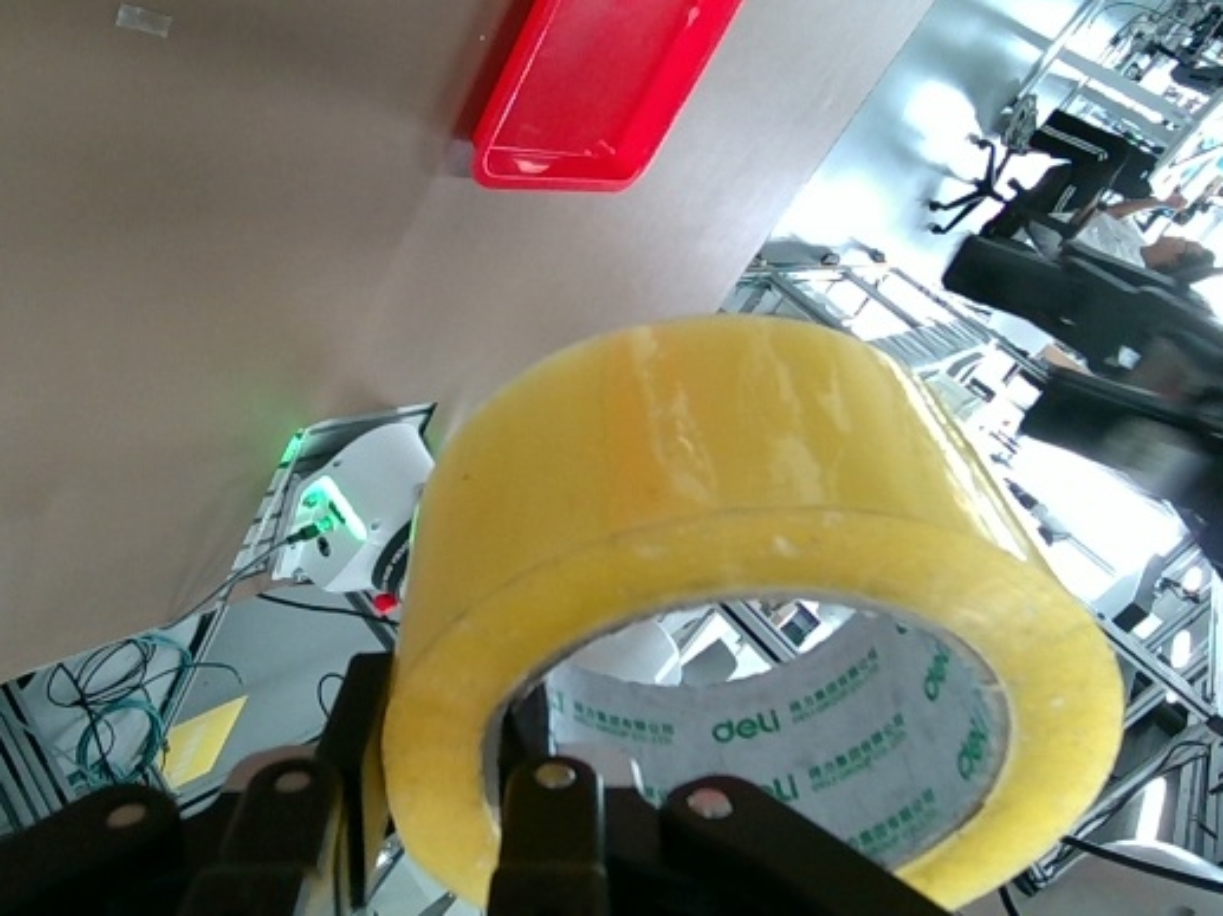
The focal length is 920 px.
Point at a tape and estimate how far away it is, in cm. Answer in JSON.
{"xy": [665, 467], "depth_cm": 11.8}
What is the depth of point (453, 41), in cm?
70.2
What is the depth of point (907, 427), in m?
0.127
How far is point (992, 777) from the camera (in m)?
0.141
